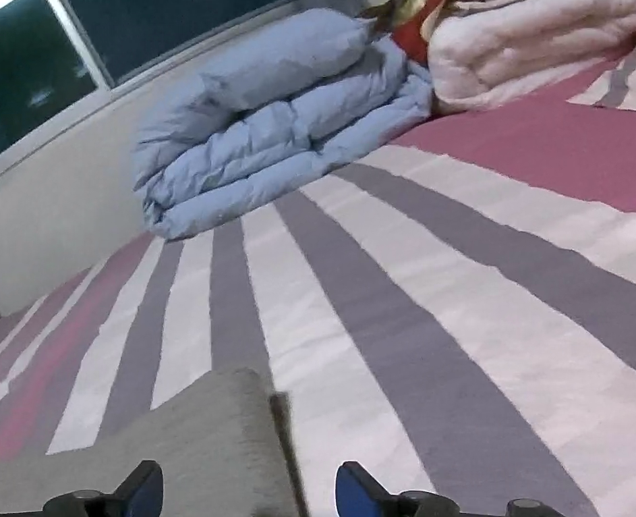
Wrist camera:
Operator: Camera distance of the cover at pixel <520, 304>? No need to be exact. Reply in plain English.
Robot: It's roughly 27 cm from the lens.
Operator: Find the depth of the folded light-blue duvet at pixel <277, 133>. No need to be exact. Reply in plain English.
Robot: Somewhere near 82 cm.
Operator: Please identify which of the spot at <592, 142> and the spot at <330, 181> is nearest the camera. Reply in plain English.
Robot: I'd say the spot at <592, 142>.
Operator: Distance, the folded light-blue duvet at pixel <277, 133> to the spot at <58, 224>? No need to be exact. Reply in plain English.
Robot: About 116 cm apart.
